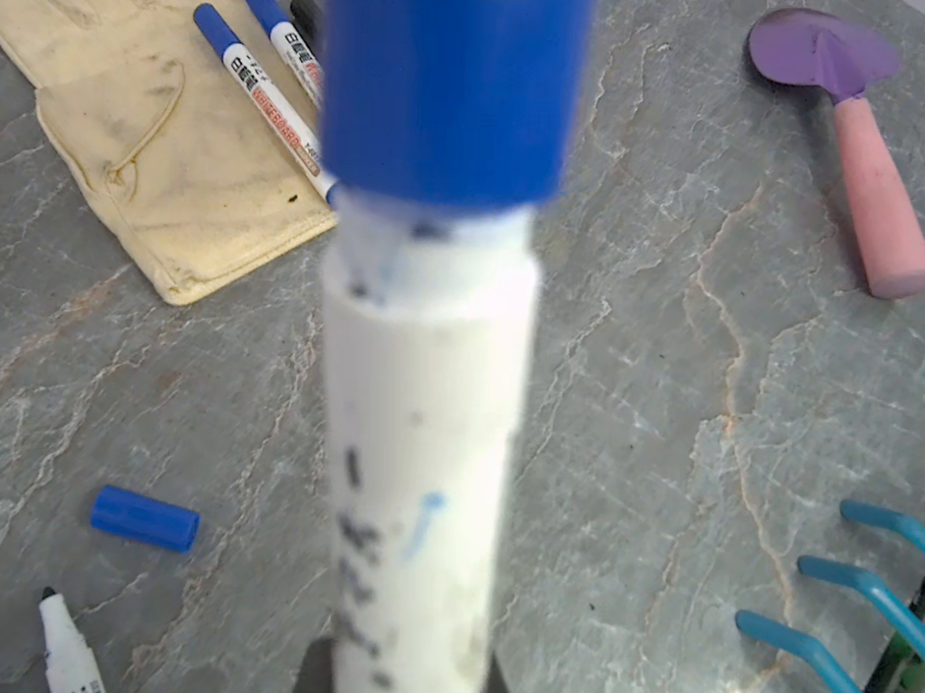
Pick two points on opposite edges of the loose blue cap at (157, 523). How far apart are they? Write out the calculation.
Physical size ≈ 3.6 cm
Edges: (94, 504), (196, 536)
Apparent size = √((196 − 94)² + (536 − 504)²) = 107 px
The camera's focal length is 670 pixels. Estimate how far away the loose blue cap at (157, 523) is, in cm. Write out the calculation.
Depth = focal length × physical size / apparent size = 670 × 3.6 / 107 = 22.5 cm
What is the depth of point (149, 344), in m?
0.27
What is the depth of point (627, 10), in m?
0.41
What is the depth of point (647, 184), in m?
0.34
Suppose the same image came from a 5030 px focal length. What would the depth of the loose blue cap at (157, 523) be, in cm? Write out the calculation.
Depth = focal length × physical size / apparent size = 5030 × 3.6 / 107 = 169.2 cm
